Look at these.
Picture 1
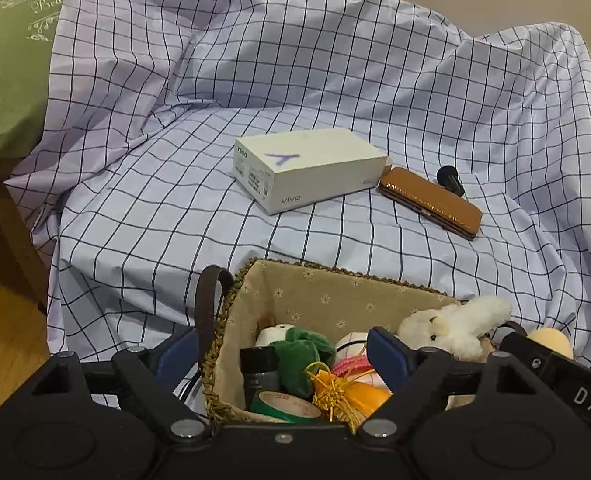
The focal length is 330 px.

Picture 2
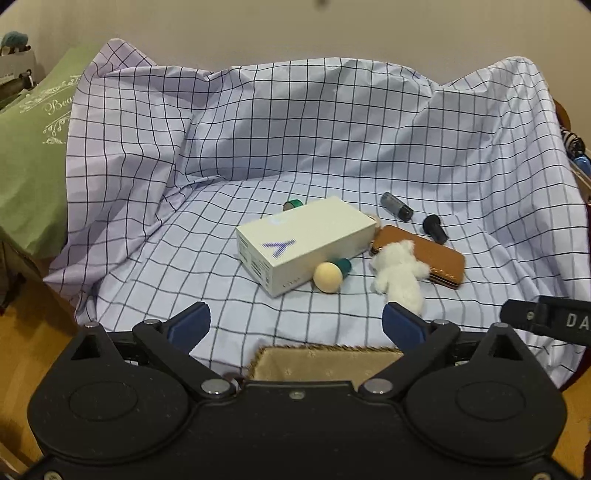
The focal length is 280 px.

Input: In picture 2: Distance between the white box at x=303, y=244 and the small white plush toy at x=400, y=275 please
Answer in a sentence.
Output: The Euclidean distance from the white box at x=303, y=244 to the small white plush toy at x=400, y=275 measures 128 millimeters.
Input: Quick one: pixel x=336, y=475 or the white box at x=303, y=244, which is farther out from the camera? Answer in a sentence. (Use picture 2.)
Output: Measured from the camera, the farther of the white box at x=303, y=244 and pixel x=336, y=475 is the white box at x=303, y=244.
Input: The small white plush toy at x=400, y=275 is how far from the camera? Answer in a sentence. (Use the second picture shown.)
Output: The z-distance from the camera to the small white plush toy at x=400, y=275 is 328 millimeters.
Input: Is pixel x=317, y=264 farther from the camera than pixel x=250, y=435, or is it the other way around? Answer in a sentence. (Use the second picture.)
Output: Out of pixel x=317, y=264 and pixel x=250, y=435, the one further from the camera is pixel x=317, y=264.
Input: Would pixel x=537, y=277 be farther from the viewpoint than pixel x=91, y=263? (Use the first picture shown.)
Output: yes
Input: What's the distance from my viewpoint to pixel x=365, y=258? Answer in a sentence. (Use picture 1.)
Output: Pixel x=365, y=258 lies at roughly 329 millimeters from the camera.
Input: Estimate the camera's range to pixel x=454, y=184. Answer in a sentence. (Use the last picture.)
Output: The camera is separated from pixel x=454, y=184 by 515 millimeters.
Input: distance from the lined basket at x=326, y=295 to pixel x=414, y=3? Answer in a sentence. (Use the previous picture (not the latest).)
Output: The segment joining the lined basket at x=326, y=295 and pixel x=414, y=3 has a length of 589 millimeters.
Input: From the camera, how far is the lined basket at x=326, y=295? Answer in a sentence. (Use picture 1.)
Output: Relative to the camera, the lined basket at x=326, y=295 sits at a depth of 311 millimeters.
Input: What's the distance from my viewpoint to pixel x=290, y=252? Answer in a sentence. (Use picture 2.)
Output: Pixel x=290, y=252 sits 323 millimeters from the camera.
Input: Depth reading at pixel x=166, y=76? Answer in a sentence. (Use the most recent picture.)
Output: The camera sees pixel x=166, y=76 at a depth of 457 millimeters.
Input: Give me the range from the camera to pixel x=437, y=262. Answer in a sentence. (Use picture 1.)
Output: Looking through the camera, pixel x=437, y=262 is about 333 millimeters away.
